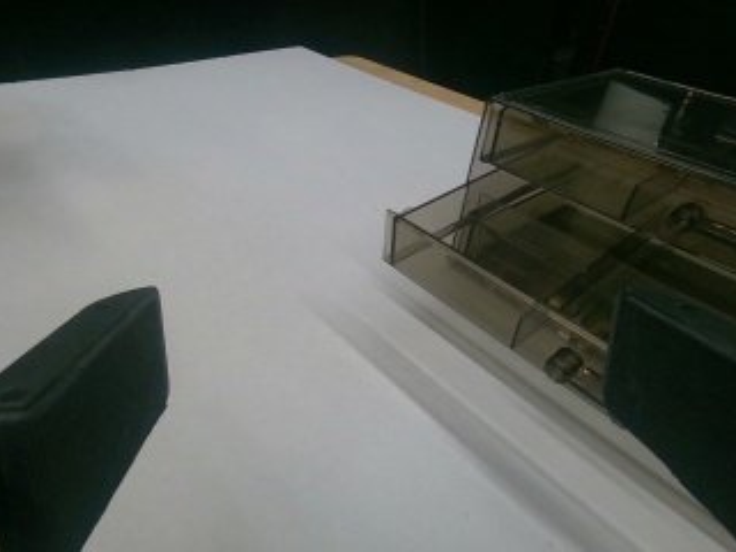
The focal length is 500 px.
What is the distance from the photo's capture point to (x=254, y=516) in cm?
17.4

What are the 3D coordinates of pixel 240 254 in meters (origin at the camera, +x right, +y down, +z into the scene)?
(-0.078, -0.013, 0.299)

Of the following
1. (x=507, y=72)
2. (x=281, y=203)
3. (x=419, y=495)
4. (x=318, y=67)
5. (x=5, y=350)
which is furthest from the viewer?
(x=507, y=72)

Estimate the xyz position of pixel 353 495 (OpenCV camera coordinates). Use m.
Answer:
(-0.006, 0.082, 0.185)

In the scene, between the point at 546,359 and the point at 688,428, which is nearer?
the point at 688,428

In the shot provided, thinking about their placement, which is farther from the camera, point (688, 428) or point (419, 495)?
point (419, 495)

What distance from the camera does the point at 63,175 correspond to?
35.7cm

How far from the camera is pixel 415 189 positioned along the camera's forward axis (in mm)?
388

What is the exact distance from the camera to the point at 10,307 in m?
0.24

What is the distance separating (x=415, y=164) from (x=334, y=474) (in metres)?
0.30

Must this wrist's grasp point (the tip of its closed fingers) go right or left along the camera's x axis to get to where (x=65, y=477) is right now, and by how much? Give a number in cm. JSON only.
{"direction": "left", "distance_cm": 3.9}

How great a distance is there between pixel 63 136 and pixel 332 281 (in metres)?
0.30

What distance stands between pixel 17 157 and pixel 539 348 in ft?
1.32

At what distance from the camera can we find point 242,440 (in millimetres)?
197

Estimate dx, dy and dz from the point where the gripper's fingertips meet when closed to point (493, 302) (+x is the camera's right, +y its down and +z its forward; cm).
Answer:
(5.0, 0.2, 9.5)

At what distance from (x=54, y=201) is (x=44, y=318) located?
126 mm

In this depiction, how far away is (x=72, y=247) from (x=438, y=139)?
32.9 centimetres

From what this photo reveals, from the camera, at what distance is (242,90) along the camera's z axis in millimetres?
546

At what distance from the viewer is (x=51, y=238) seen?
0.29m

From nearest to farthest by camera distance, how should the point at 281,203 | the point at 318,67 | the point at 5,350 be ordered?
the point at 5,350 < the point at 281,203 < the point at 318,67

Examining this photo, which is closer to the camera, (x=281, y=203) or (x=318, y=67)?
(x=281, y=203)

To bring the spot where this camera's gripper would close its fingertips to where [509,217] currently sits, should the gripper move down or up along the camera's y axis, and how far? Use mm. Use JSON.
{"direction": "up", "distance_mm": 39}

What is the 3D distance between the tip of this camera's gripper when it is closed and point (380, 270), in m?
0.19

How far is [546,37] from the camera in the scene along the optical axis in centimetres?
188.7

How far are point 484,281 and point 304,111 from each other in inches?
14.37

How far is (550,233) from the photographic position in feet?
0.82

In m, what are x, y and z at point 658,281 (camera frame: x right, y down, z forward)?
(0.123, 0.002, 0.221)
